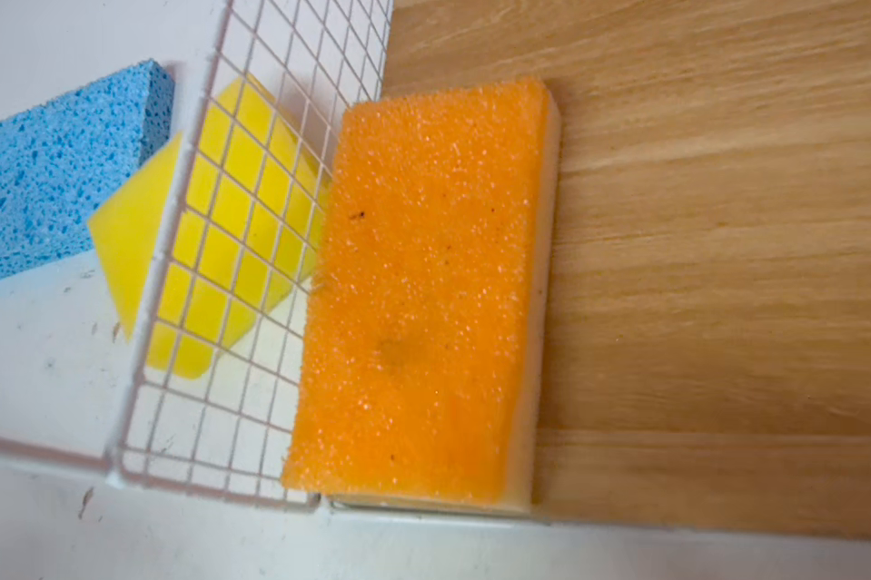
**Which direction, right or left, would a robot push the orange rectangular foam sponge @ <427, 298> to get it to the blue sponge @ <40, 165>?**
left

**Is the orange rectangular foam sponge @ <427, 298> wider than what fits between fingers that open to 90 millimeters?**
No.

**Compared with the blue sponge @ <40, 165>, is the orange rectangular foam sponge @ <427, 298> closer to the camera or farther from it?**
closer

**In the image, is the blue sponge @ <40, 165> up or down from the orange rectangular foam sponge @ <427, 298>?**
up

